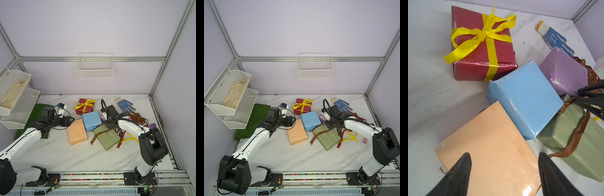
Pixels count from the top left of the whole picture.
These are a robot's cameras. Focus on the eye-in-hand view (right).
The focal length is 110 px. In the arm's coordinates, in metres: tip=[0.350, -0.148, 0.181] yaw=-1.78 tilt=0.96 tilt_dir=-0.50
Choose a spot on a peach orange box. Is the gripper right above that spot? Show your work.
Peach orange box: at (488, 149)
Going straight down, the gripper lands at: (484, 155)
Offset right in the image ≈ 0.006 m
Offset up in the image ≈ 0.009 m
Image right, in the arm's axes = (cos(yaw), sin(yaw)) = (cos(-1.78), sin(-1.78)) = (-0.208, -0.978)
Image up, in the arm's axes = (-sin(yaw), cos(yaw)) = (0.978, -0.208)
Move = offset right * image right + offset up * image up = 0.006 * (-0.208, -0.978) + 0.009 * (0.978, -0.208) = (0.008, -0.008) m
New position = tip + move = (0.350, -0.148) + (0.008, -0.008) = (0.358, -0.156) m
Length of the move = sqrt(0.008^2 + (-0.008)^2) = 0.011 m
Lined up (within 0.02 m)? 0.011 < 0.02, so yes
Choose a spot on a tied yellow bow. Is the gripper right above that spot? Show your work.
Tied yellow bow: at (483, 33)
Going straight down, the gripper lands at: (484, 155)
Offset right in the image ≈ -0.027 m
Offset up in the image ≈ 0.211 m
Image right, in the arm's axes = (cos(yaw), sin(yaw)) = (cos(-1.78), sin(-1.78)) = (-0.208, -0.978)
Image up, in the arm's axes = (-sin(yaw), cos(yaw)) = (0.978, -0.208)
Move = offset right * image right + offset up * image up = -0.027 * (-0.208, -0.978) + 0.211 * (0.978, -0.208) = (0.212, -0.017) m
New position = tip + move = (0.350, -0.148) + (0.212, -0.017) = (0.562, -0.165) m
Length of the move = sqrt(0.212^2 + (-0.017)^2) = 0.213 m
Lined up (within 0.02 m)? 0.213 >= 0.02, so no
